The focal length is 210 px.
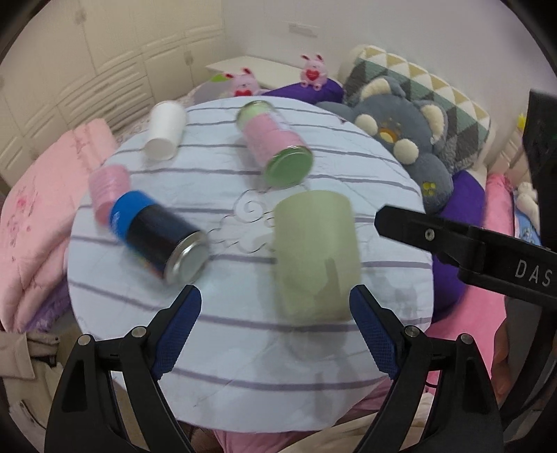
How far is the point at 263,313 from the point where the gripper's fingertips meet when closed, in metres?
0.076

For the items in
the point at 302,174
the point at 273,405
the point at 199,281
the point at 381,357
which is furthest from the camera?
the point at 302,174

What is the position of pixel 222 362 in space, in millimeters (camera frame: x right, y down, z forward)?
(-47, 121, 164)

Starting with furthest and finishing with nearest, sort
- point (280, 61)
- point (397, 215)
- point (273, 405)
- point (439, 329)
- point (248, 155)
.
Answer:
point (280, 61), point (439, 329), point (248, 155), point (273, 405), point (397, 215)

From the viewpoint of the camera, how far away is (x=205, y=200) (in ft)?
0.859

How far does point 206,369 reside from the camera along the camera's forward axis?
159mm

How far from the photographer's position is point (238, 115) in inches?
11.30

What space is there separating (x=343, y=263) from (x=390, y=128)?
2.355ft

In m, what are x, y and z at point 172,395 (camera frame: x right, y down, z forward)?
(-0.096, 0.158, 0.141)

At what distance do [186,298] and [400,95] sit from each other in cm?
88.7

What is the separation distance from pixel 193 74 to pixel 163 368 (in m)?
2.162

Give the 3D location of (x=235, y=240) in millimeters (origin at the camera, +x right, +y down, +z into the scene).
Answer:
(-41, 12, 233)

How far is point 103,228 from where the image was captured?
23.5 cm

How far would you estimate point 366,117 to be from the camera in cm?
66.7

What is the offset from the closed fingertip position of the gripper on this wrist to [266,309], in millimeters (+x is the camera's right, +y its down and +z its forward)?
(-6, 42, 63)

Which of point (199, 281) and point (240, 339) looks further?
point (199, 281)

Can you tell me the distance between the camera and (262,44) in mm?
1201

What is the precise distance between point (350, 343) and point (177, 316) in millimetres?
161

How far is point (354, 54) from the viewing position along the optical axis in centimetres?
69.1

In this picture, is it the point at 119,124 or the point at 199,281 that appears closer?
the point at 199,281

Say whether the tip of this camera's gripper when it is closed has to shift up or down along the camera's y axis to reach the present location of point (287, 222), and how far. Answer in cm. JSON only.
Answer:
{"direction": "up", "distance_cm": 4.0}

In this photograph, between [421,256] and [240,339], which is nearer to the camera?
[240,339]

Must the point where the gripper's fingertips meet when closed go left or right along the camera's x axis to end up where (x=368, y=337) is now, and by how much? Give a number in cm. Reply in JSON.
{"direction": "right", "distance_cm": 4.5}

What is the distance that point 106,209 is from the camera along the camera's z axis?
20.8 centimetres

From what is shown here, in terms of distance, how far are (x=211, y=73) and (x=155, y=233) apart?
1648mm

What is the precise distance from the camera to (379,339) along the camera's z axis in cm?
7.5

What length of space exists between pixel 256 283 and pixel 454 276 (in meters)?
0.457
